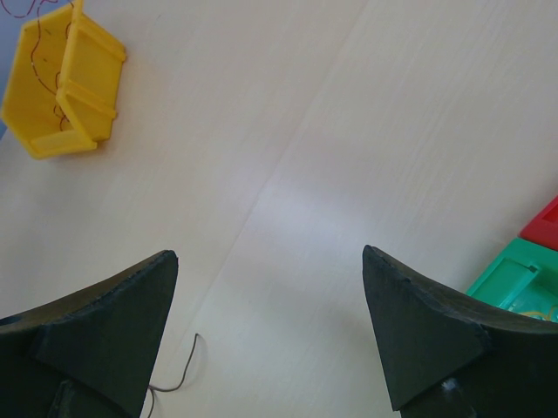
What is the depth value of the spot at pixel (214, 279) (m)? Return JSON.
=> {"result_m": 0.336}
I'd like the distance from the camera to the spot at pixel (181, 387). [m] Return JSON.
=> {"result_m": 0.323}
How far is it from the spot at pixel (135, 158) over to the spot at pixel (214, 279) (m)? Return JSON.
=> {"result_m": 0.197}
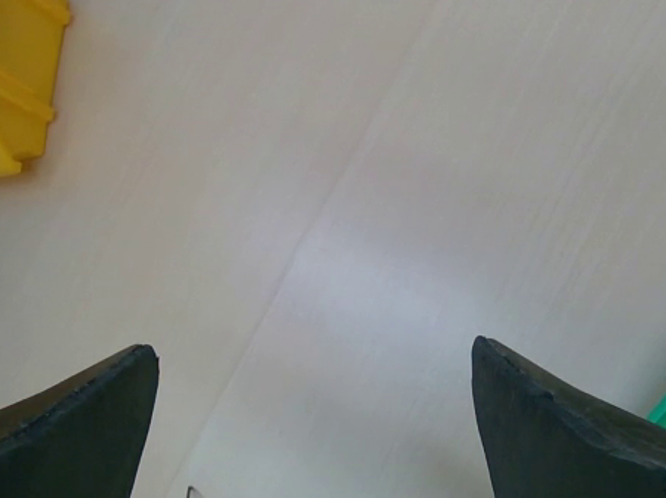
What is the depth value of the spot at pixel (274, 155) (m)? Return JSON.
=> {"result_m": 0.365}
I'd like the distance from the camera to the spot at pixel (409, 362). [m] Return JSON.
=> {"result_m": 0.292}
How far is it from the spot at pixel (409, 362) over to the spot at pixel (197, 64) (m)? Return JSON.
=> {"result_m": 0.262}
